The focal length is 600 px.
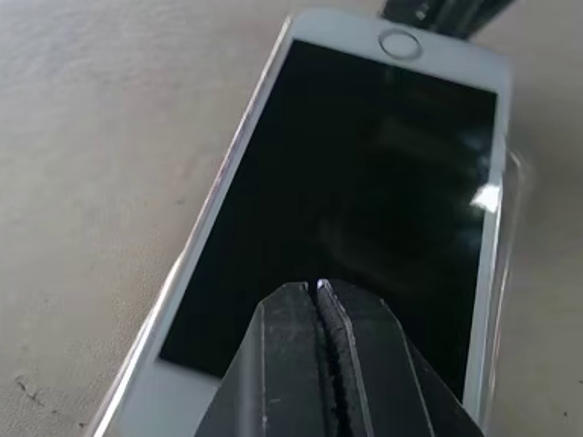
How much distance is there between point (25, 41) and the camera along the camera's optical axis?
0.184 metres

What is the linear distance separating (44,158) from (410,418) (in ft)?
0.417

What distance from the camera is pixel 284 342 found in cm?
7.1

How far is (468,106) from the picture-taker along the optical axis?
15.0 cm

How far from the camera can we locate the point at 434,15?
160 mm

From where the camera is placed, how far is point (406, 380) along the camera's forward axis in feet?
0.215

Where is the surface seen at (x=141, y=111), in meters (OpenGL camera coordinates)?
(-0.042, 0.030, -0.169)

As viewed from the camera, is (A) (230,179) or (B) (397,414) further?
(A) (230,179)

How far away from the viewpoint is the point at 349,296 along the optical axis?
0.262 feet

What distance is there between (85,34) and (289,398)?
0.161 metres

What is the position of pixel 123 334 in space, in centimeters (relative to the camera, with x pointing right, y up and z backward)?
(-3.6, -2.5, -12.5)

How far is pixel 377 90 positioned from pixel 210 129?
46 millimetres

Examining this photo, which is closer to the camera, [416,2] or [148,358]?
[148,358]

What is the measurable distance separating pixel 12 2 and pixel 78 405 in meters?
0.144

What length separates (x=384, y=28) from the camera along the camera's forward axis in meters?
0.164

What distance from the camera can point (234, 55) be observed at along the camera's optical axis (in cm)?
18.5

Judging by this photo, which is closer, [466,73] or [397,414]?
[397,414]

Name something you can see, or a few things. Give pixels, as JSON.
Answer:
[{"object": "white smartphone", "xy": [365, 191]}]
